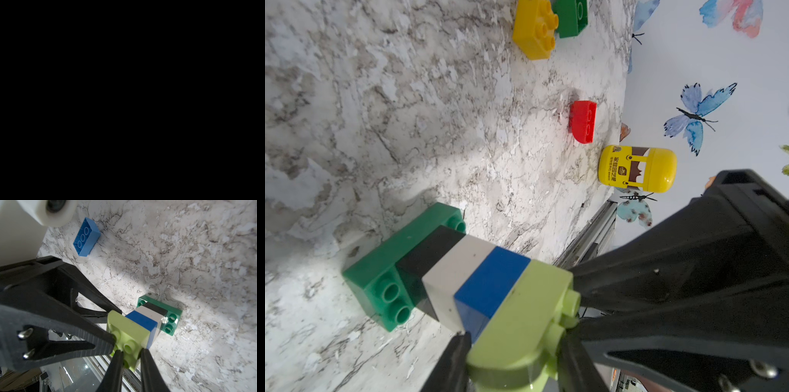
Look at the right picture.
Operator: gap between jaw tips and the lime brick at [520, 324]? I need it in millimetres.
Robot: 16 mm
